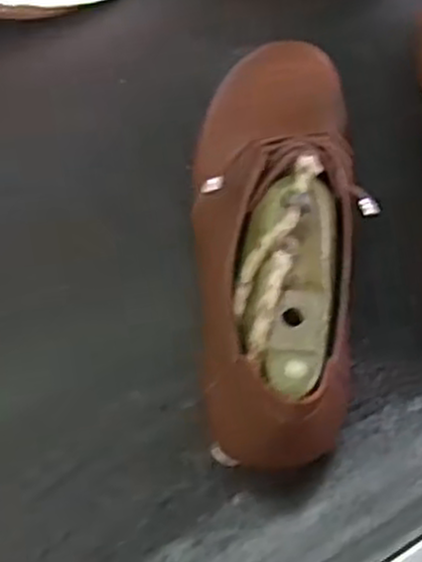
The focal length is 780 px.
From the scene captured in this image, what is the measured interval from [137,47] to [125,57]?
1.2cm

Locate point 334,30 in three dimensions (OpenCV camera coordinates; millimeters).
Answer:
(80, -162, 503)

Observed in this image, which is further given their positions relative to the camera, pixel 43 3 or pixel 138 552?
pixel 43 3

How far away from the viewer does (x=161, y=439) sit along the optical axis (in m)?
0.38

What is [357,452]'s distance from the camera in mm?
368

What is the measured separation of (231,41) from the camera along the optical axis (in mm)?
510

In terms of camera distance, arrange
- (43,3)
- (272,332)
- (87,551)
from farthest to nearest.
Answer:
(43,3) > (87,551) > (272,332)

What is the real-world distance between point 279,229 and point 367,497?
0.13 metres

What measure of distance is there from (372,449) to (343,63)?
25.3 cm

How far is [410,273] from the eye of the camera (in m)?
0.42

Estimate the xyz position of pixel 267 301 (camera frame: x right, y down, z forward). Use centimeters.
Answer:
(2.3, 0.8, 31.1)

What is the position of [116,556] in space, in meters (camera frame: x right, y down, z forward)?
(-0.042, 0.123, 0.348)

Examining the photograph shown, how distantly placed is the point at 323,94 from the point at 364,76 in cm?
7.2

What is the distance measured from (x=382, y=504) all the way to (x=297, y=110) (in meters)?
0.21

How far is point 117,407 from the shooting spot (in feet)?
1.26

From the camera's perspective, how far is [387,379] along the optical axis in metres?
0.39

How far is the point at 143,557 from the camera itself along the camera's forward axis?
346mm

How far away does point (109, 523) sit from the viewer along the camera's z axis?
13.99 inches

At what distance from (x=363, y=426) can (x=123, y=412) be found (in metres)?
0.12

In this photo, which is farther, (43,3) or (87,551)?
(43,3)

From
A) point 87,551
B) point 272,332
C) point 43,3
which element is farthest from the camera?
point 43,3

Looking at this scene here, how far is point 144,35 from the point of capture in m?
0.51
